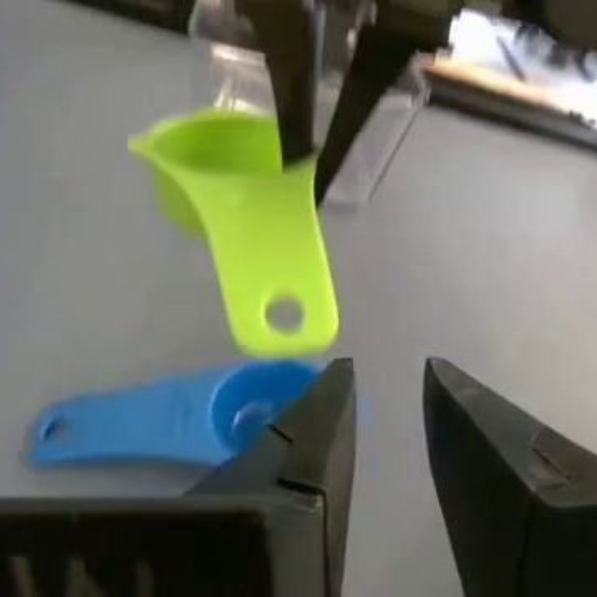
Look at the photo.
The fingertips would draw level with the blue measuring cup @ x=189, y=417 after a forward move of 10.0 centimetres.
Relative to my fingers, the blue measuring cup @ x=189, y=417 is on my left.
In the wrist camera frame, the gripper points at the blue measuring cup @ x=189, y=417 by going down.
